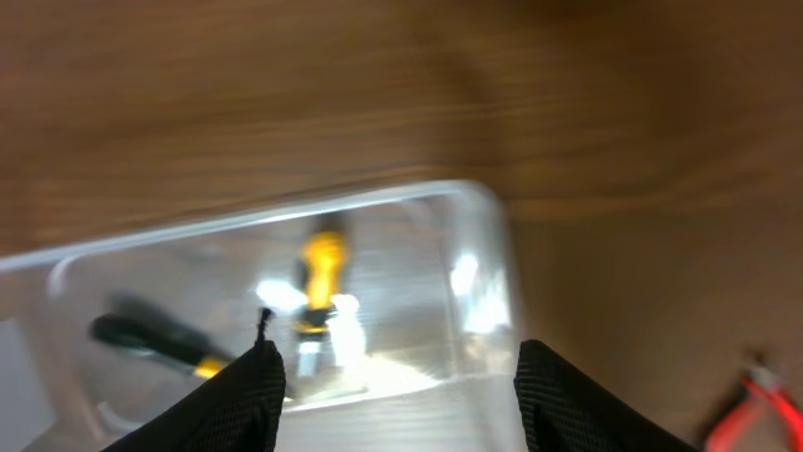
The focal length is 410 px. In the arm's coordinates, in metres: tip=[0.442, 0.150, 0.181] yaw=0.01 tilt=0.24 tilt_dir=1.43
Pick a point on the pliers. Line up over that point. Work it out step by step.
Pliers: at (765, 396)
Where the gripper would land: (389, 223)
Gap right in the picture ≈ 0.302 m
Gap up in the picture ≈ -0.143 m
Picture right, in the arm's axes = (cos(yaw), sin(yaw)) = (cos(0.01), sin(0.01)) = (1.000, 0.010)
Picture up, in the arm's axes = (-sin(yaw), cos(yaw)) = (-0.010, 1.000)
Move = gap right * picture right + gap up * picture up = 0.302 * (1.000, 0.010) + (-0.143) * (-0.010, 1.000) = (0.303, -0.140) m
Target = tip + move = (0.442, 0.150) + (0.303, -0.140) = (0.745, 0.010) m
Length of the move = sqrt(0.303^2 + (-0.140)^2) = 0.334 m
Lined up before moving (within 0.02 m)? 0.334 >= 0.02, so no
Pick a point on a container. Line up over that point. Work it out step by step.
Container: at (430, 330)
Where the gripper would land: (389, 223)
Gap right in the picture ≈ 0.030 m
Gap up in the picture ≈ -0.082 m
Picture right, in the arm's axes = (cos(yaw), sin(yaw)) = (cos(0.01), sin(0.01)) = (1.000, 0.010)
Picture up, in the arm's axes = (-sin(yaw), cos(yaw)) = (-0.010, 1.000)
Move = gap right * picture right + gap up * picture up = 0.030 * (1.000, 0.010) + (-0.082) * (-0.010, 1.000) = (0.031, -0.082) m
Target = tip + move = (0.442, 0.150) + (0.031, -0.082) = (0.473, 0.068) m
Length of the move = sqrt(0.031^2 + (-0.082)^2) = 0.088 m
Lined up before moving (within 0.02 m)? 0.088 >= 0.02, so no
